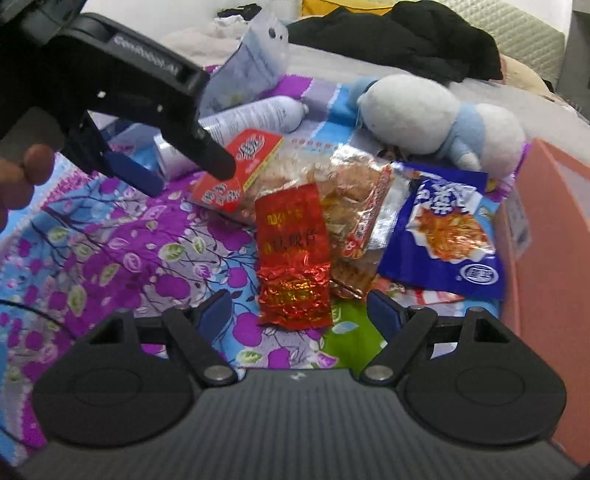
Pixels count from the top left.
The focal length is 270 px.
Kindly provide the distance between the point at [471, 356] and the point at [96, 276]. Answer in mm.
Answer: about 264mm
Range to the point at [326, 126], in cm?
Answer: about 39.5cm
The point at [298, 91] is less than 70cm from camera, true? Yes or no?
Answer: yes
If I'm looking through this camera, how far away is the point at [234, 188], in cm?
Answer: about 23.1cm
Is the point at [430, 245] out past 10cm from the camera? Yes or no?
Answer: yes
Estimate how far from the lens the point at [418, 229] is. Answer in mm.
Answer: about 211mm
